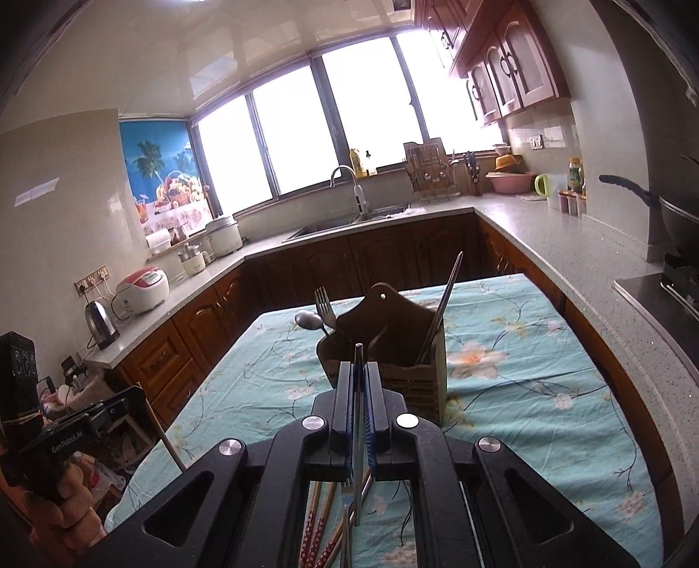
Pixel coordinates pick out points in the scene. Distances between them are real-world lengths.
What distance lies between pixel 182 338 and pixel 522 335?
1.25m

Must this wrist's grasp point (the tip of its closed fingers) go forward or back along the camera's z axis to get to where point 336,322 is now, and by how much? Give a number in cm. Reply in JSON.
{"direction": "forward", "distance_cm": 21.3}

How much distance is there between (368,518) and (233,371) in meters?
0.43

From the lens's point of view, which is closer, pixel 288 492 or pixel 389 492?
pixel 288 492

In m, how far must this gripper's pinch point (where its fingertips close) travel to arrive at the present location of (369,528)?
0.21

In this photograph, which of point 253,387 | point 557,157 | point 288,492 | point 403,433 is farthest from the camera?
point 557,157

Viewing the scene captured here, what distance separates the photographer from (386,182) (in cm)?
167.6

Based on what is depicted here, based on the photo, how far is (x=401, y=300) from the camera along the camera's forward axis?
301mm

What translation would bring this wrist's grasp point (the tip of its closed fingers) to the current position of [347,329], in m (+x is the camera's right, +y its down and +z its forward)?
(-0.010, 0.001, 0.209)

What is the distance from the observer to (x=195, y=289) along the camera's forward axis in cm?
117.4

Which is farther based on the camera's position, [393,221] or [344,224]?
[344,224]

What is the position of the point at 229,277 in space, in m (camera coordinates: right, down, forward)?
(-0.712, -0.123, 1.413)

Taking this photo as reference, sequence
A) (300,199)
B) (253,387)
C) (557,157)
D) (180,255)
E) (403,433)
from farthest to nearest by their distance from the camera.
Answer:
(300,199) → (180,255) → (557,157) → (253,387) → (403,433)

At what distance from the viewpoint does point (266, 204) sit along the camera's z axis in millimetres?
1938

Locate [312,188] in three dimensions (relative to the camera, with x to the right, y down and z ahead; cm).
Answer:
(-31.1, -80.7, 184.0)

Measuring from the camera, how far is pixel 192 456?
329mm

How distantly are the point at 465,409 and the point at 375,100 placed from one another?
196.9 cm

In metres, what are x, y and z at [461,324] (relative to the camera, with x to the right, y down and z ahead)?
(0.199, 0.048, 0.473)

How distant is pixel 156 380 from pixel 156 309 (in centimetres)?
36.5

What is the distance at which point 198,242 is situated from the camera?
1.75m

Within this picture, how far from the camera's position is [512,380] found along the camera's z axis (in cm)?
31.7

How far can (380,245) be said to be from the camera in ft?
4.40

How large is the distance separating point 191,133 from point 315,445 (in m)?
2.72

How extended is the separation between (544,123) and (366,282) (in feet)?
4.42

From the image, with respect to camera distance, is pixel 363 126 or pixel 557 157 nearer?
pixel 557 157

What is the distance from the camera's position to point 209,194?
2.03 meters

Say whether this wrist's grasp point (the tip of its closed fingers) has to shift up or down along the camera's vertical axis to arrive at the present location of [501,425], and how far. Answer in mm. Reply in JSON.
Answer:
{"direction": "down", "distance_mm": 116}
